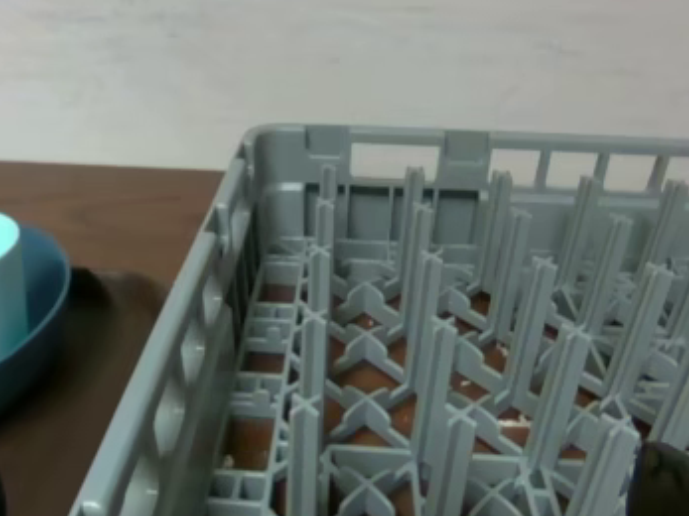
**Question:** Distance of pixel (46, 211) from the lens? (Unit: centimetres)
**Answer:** 52.9 cm

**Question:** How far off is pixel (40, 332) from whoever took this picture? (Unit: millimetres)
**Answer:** 319 mm

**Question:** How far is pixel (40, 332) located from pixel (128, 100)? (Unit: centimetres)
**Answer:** 32.5 cm

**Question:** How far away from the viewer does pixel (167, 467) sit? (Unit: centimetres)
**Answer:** 22.4 cm

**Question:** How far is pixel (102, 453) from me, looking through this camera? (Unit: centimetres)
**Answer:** 18.3 cm

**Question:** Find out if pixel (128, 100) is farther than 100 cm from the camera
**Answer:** no

